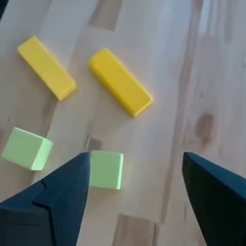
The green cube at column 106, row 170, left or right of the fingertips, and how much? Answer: Left 0.8 inches.
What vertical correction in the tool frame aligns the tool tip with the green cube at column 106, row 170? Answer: Down 1.8 inches.
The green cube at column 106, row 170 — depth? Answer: 7.4 inches.
